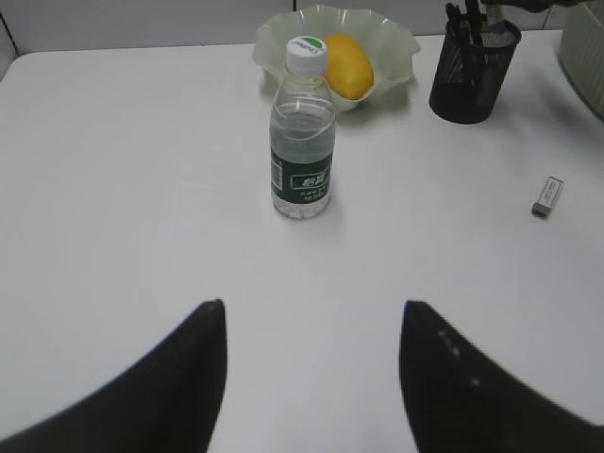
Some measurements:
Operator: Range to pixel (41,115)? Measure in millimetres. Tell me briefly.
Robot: 560 mm, roughly.
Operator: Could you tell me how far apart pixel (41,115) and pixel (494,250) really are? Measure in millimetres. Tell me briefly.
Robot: It's about 529 mm.
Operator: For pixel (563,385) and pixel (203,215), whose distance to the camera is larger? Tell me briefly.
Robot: Pixel (203,215).
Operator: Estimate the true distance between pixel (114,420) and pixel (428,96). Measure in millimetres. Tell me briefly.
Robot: About 600 mm, straight-line.
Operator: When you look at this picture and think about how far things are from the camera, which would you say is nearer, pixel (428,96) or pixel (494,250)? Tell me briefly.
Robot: Pixel (494,250) is closer to the camera.
